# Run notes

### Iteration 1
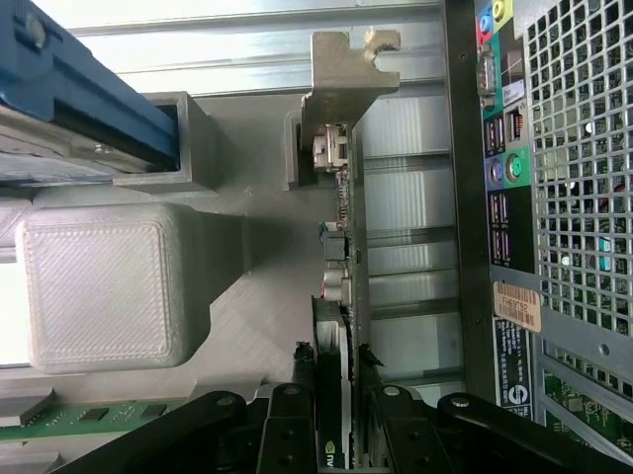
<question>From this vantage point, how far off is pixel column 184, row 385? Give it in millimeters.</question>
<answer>206mm.</answer>
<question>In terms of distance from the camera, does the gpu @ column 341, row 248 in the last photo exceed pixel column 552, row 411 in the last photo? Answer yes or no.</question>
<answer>No.</answer>

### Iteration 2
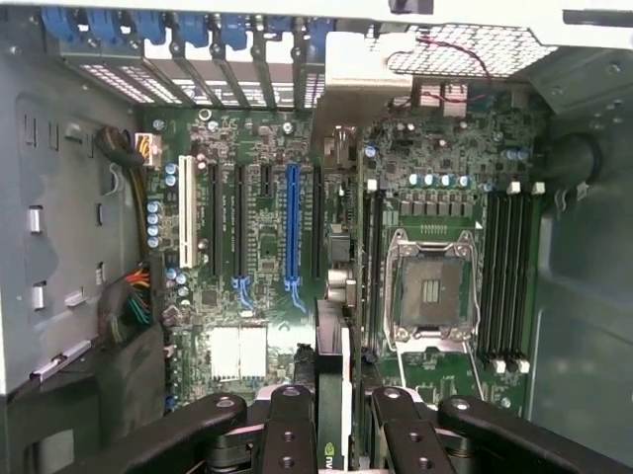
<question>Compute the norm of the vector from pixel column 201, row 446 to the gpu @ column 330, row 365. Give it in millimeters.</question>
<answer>47mm.</answer>
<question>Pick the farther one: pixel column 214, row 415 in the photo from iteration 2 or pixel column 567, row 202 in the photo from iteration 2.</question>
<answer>Pixel column 567, row 202 in the photo from iteration 2.</answer>
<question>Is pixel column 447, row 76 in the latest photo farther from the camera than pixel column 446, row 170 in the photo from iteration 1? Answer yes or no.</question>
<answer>Yes.</answer>

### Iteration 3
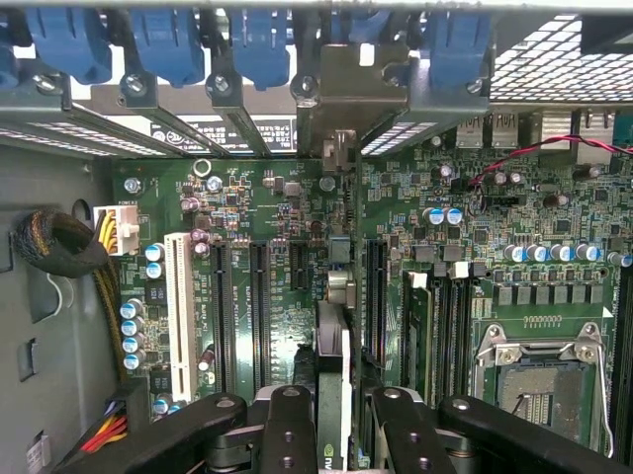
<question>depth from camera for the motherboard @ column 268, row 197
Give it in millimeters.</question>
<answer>203mm.</answer>

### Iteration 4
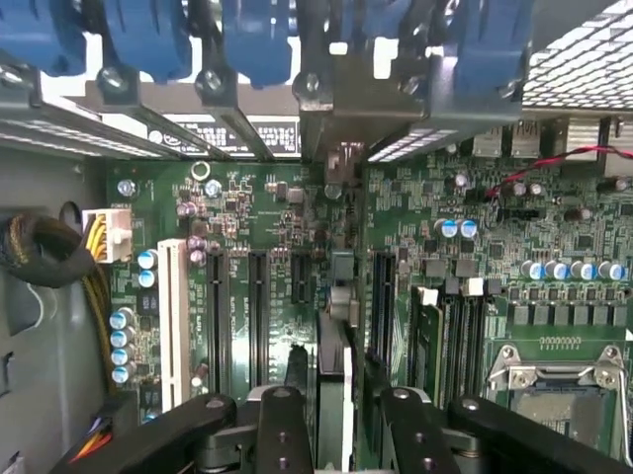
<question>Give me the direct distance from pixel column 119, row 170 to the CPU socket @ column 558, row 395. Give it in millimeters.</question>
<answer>252mm.</answer>
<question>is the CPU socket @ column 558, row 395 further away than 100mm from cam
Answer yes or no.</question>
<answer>Yes.</answer>
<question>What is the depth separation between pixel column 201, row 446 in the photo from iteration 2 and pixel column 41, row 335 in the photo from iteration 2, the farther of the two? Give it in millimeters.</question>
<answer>104mm.</answer>
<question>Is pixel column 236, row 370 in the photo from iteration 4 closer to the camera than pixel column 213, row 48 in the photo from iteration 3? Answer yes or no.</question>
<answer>No.</answer>
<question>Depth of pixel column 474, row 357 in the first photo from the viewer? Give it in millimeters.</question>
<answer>204mm.</answer>
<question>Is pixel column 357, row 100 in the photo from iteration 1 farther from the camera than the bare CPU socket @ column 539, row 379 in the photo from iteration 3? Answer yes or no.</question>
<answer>No.</answer>
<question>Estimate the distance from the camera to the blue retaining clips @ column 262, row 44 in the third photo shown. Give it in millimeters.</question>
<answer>80mm.</answer>
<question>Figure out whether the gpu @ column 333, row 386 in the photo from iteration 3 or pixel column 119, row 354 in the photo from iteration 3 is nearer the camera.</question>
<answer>The gpu @ column 333, row 386 in the photo from iteration 3.</answer>
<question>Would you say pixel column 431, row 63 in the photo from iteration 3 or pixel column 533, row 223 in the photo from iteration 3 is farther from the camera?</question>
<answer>Pixel column 533, row 223 in the photo from iteration 3.</answer>
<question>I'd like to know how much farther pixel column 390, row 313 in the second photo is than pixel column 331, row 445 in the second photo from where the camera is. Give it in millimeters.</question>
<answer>204mm.</answer>
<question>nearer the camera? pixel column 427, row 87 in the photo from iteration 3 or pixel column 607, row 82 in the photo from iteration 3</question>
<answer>Pixel column 427, row 87 in the photo from iteration 3.</answer>
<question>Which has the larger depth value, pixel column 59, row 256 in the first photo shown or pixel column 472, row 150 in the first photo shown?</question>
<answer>Pixel column 472, row 150 in the first photo shown.</answer>
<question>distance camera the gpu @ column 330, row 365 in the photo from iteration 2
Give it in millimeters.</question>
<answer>124mm.</answer>
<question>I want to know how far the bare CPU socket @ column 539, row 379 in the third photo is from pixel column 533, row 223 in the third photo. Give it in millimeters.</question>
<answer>89mm.</answer>
